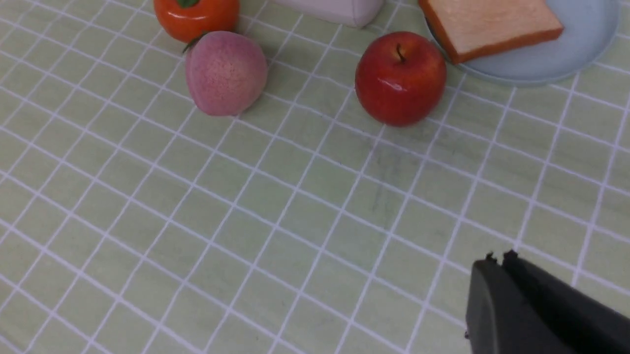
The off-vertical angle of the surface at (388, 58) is 87°.
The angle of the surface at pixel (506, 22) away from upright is 75°.
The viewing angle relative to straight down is 26°.
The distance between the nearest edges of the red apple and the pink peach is 0.090 metres.
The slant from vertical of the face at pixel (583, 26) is 83°.
